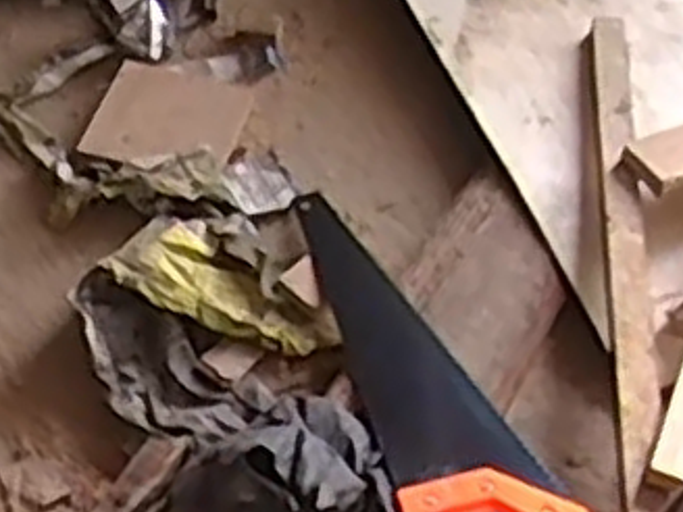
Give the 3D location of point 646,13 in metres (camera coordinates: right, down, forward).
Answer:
(0.283, -0.226, 1.184)

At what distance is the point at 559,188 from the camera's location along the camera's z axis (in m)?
1.033

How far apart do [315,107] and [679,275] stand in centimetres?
34.8

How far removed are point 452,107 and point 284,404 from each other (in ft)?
1.108

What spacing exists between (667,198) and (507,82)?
0.635 feet

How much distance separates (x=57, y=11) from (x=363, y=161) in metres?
0.343

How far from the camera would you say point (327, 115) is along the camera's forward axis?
1115mm

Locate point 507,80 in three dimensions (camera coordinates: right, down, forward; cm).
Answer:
(14.5, -15.4, 111.1)

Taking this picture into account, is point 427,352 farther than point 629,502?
Yes

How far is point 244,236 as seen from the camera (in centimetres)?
101.0

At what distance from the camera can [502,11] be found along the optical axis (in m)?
1.147

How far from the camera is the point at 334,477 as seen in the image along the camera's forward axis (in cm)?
77.1

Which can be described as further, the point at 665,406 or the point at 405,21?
the point at 405,21

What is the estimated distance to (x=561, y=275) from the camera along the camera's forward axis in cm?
99.4

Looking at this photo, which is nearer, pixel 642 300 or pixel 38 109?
pixel 642 300

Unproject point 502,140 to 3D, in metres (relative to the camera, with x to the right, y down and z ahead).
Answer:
(0.137, -0.098, 1.079)

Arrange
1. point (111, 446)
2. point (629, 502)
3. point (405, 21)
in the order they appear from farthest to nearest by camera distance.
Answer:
point (405, 21), point (111, 446), point (629, 502)

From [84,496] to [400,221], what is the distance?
34.1cm

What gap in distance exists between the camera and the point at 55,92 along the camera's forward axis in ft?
3.653

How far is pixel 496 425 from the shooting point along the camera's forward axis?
0.876m

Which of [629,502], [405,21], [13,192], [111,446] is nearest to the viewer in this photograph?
[629,502]

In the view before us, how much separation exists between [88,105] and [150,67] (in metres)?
0.067

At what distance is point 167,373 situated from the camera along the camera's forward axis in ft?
3.104
